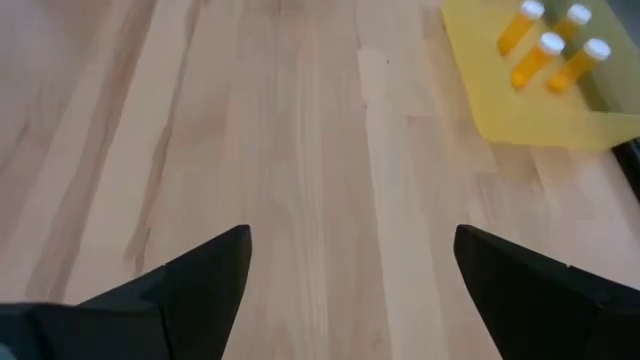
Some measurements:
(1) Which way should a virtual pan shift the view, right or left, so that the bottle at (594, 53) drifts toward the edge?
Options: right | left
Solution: left
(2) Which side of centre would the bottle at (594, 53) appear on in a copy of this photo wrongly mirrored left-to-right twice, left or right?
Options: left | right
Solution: right
